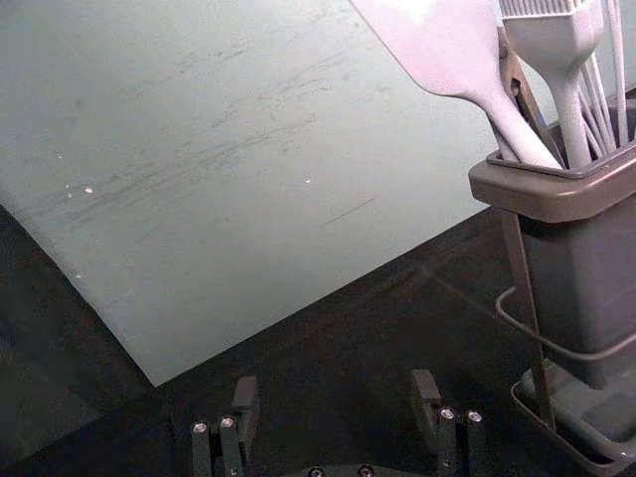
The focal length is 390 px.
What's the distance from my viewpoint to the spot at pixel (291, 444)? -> The camera sees the spot at pixel (291, 444) at a depth of 35.8 cm.
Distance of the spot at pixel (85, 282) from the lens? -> In camera coordinates, the spot at pixel (85, 282) has a depth of 63.2 cm.
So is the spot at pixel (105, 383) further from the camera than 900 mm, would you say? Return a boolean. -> False
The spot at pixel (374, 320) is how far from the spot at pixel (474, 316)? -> The spot at pixel (374, 320) lies at a distance from the spot at pixel (474, 316) of about 10.9 cm.
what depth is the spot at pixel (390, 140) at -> From the viewpoint of this photo, the spot at pixel (390, 140) is 72.9 cm away.
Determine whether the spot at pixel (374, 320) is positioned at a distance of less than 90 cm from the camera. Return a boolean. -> True
